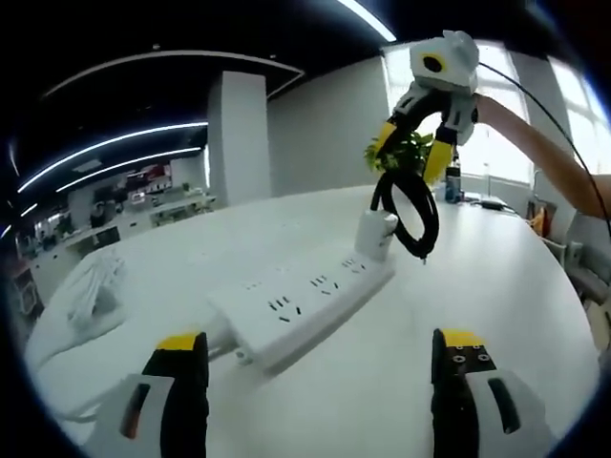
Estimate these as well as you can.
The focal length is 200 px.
Operator: How wide do my fingers need to spread to hold the charger? Answer in a sentence.
Robot: That'd be about 1.5 inches.
Operator: Which of the charger and the power strip is the camera farther from? Tell me briefly.
Robot: the charger
